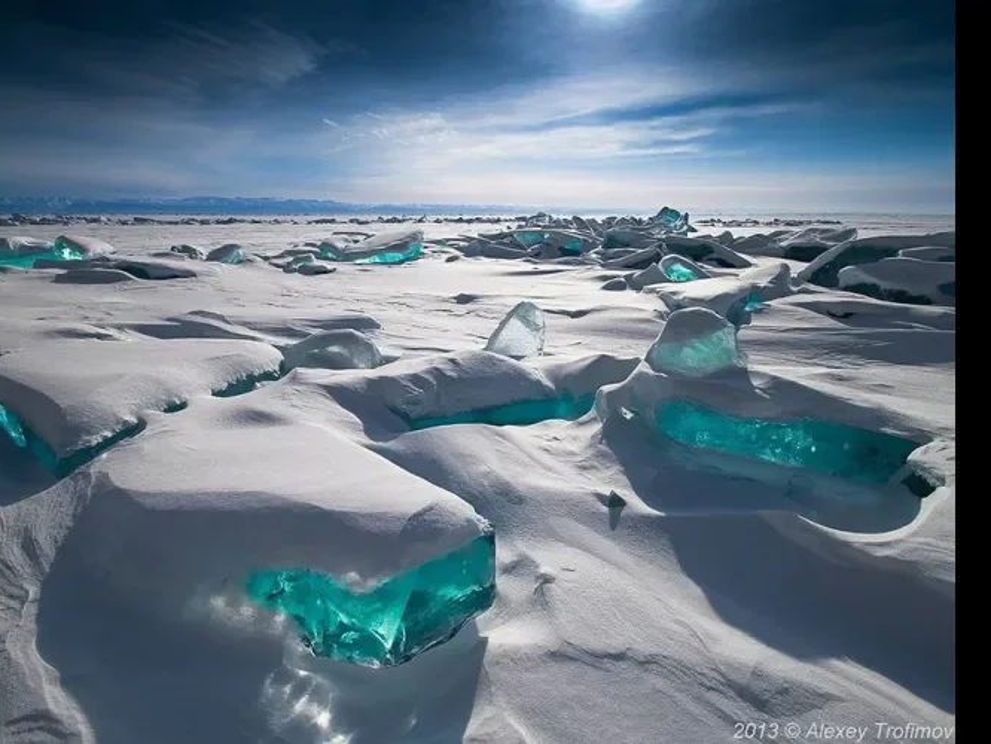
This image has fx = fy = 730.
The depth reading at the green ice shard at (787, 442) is 2.20 m.
